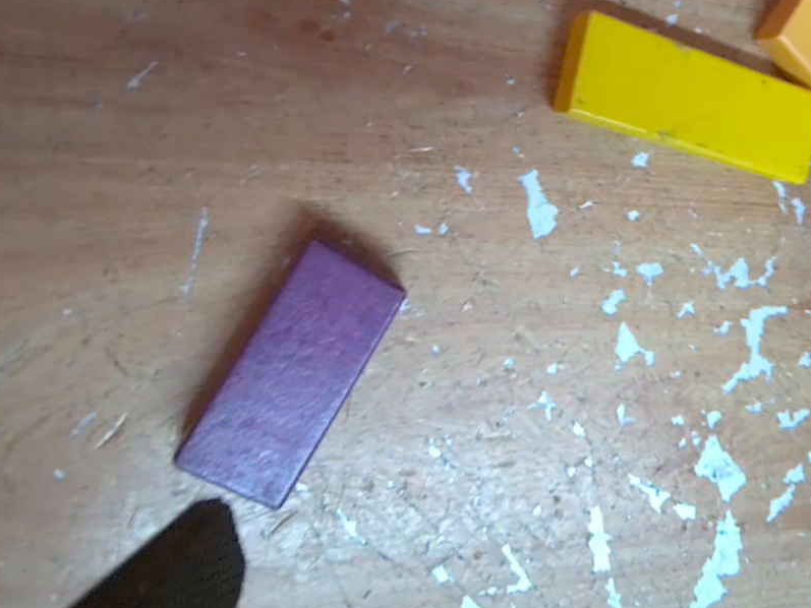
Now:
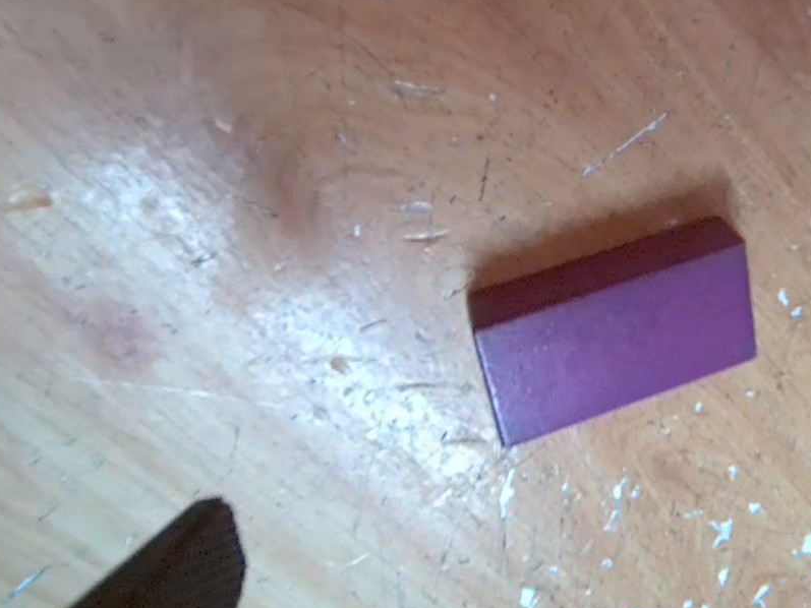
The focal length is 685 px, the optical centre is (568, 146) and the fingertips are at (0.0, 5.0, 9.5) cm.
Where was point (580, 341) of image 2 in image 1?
[257, 398]
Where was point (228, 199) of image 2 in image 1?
out of view
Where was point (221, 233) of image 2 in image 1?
out of view
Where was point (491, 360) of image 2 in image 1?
[207, 467]
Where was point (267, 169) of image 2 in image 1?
out of view
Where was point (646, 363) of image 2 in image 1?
[324, 367]
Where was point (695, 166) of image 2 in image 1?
[264, 215]
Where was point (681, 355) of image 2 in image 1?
[345, 340]
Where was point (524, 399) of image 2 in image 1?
[276, 461]
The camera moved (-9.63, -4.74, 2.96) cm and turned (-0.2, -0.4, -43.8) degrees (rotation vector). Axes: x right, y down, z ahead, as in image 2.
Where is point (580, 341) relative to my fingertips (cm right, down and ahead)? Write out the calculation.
In image 1: (257, 398)
Lens distortion: small
With the camera's turn undone = (257, 398) rotated by (0.2, 0.4, 43.8) degrees = (176, 112)
Shift in x = 176 - 580 = -404 px
Pixels from centre = 176 - 568 = -392 px
Depth = (focal length * move right - pixels from centre * move ahead) / shift = (685 * (-9.63) - (-392) * 2.96) / (-404) = (-6596.55 - (-1160.32)) / (-404) = -5436.23 / (-404) = 13.5 cm
Right of the camera ≈ 0.2 cm
Down from the camera ≈ 3.6 cm
From the fingertips = (right, down, depth) - fingertips = (0.2, 3.6, 13.5) - (0.0, 5.0, 9.5) = (0.2, -1.4, 4.0) cm
Between the fingers? no
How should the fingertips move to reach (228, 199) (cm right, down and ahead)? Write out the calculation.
In image 1: out of view, so can't triangulate
Depth ≈ 12.8 cm
Right of the camera = (x - centre x) * depth / focal length = (228 - 568) * 12.8 / 685 = -6.4 cm
Down from the camera = (y - centre y) * depth / focal length = (199 - 146) * 12.8 / 685 = 1.0 cm
From the fingertips = (right, down, depth) - fingertips = (-6.4, 1.0, 12.8) - (0.0, 5.0, 9.5) = (-6.4, -4.0, 3.3) cm
Between the fingers? no
